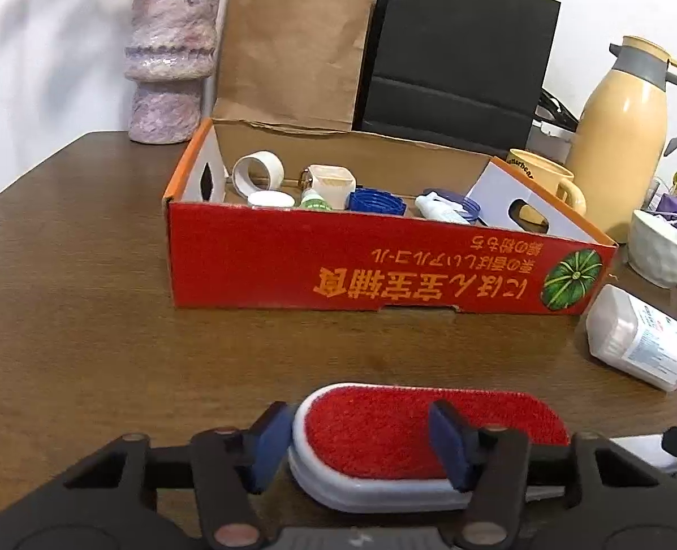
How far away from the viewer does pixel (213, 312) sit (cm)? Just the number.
25.1
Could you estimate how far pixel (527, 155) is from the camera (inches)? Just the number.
21.7
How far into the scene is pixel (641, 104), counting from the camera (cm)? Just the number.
43.9
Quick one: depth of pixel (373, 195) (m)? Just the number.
0.407
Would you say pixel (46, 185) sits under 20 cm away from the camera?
No.
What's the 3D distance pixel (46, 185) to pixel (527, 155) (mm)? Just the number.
626
